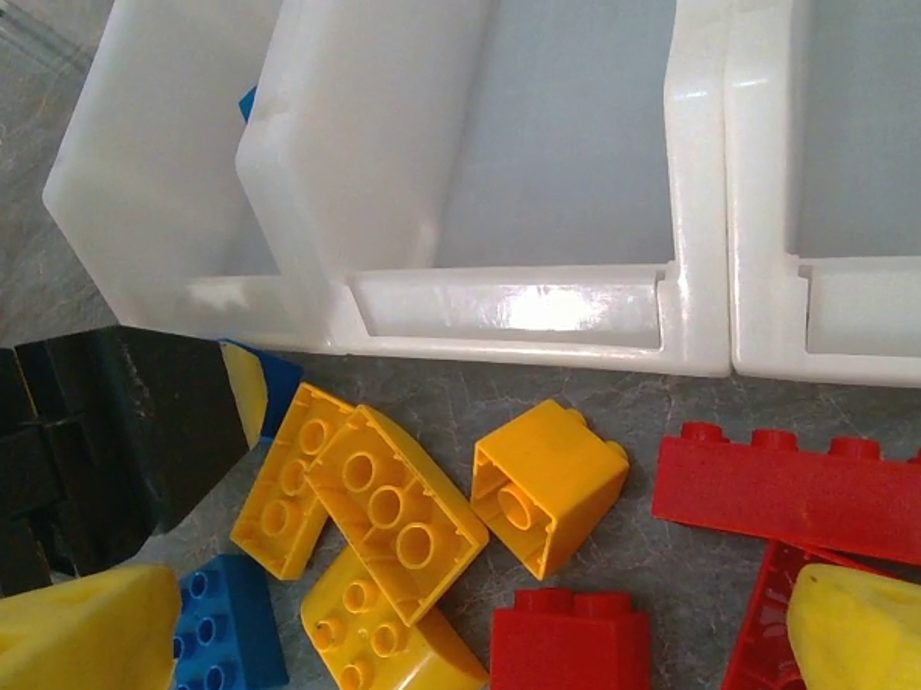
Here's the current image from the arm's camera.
<question>After a left-right flip of the image, is the blue brick @ [227, 644] to the right or left of the red lego @ [568, 652]?
[a] left [b] right</question>
<answer>b</answer>
<question>To guard the red lego @ [568, 652] against a sideways collision with the blue brick @ [227, 644], on which side of the red lego @ [568, 652] should a bumper go, right or left?
[a] right [b] left</question>
<answer>b</answer>
<question>With y measured upward from the image's bottom edge, is the y of the red lego @ [568, 652] greater than the y of the yellow cube @ [548, 479]?
[a] no [b] yes</question>
<answer>a</answer>
